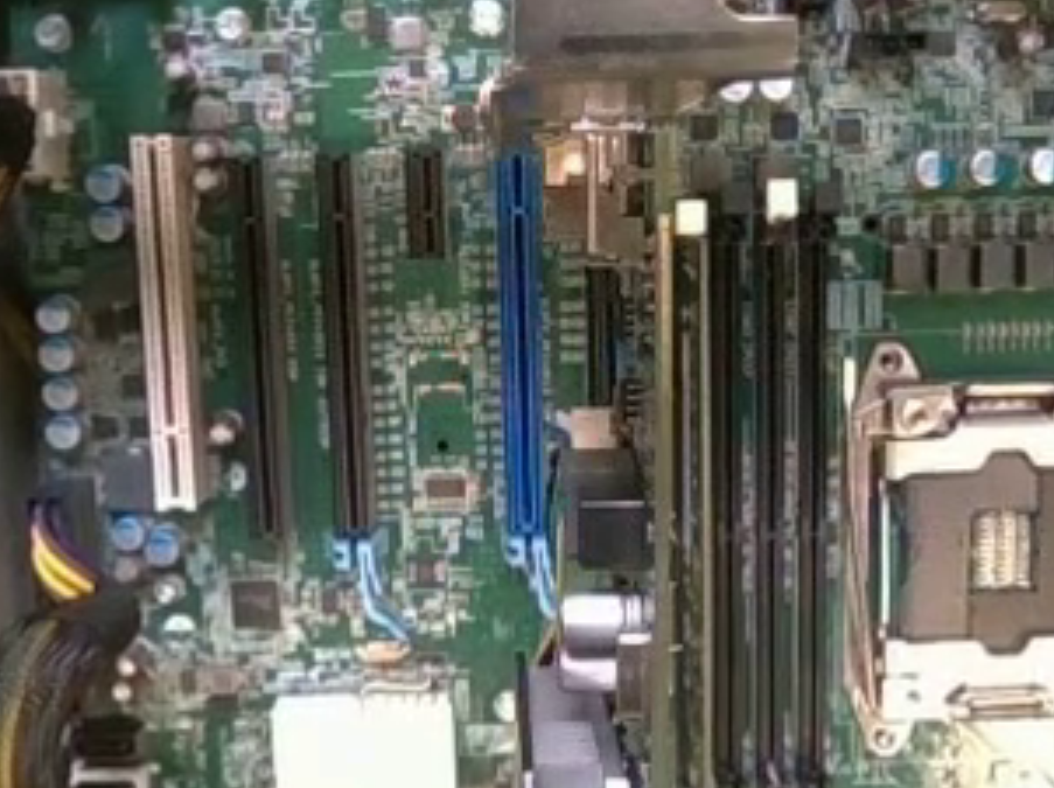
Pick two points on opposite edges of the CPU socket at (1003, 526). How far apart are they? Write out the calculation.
Actual size ≈ 8.3 cm
Edges: (999, 383), (1009, 719)
Size in the image = √((1009 - 999)² + (719 - 383)²) = 336 px
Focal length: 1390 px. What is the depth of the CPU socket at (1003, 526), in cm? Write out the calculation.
Depth = focal length · actual size / size in the image = 1390 · 8.3 / 336 = 34.3 cm
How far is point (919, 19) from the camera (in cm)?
31.4
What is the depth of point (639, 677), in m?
0.165
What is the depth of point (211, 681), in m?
0.338
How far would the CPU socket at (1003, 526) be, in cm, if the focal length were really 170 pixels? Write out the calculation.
Depth = focal length · actual size / size in the image = 170 · 8.3 / 336 = 4.2 cm
